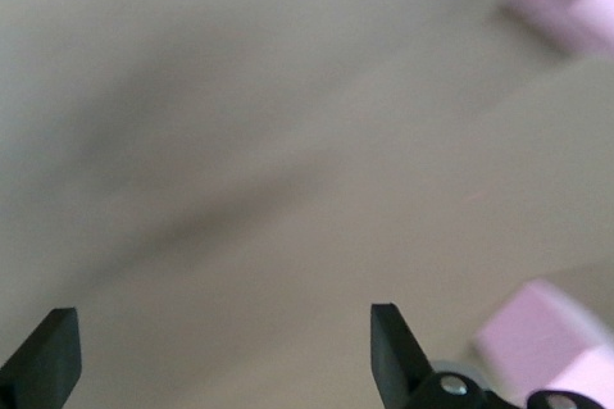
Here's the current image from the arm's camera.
Operator: does the gripper need to shift right to line up with the pink block @ 542,341
1: Yes
2: No
Robot: 1
Operator: What's the vertical misalignment between the gripper heading and the pink block @ 542,341, seen in the wrist cam?
1: up by 9 cm
2: down by 9 cm
Robot: 2
Operator: How far does the arm still need to advance before the fingertips are even with the pink block @ 542,341?
1: 14 cm
2: 8 cm
Robot: 1
